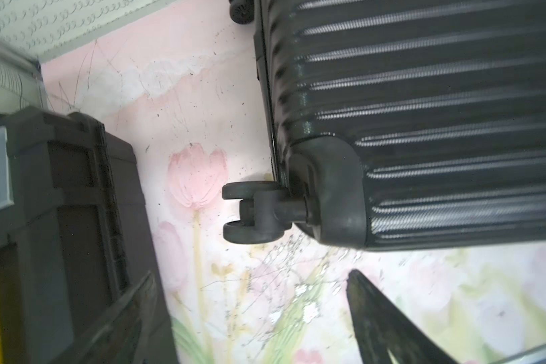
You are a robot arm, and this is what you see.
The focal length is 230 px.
Measured against the claw, the black plastic toolbox located at <58, 244> lies left.
The approach-axis offset between the TCP and the wheel located at <243, 237> is 6 cm.
In the pointing direction, the distance still to close between the jaws and the black plastic toolbox located at <58, 244> is 10 cm.
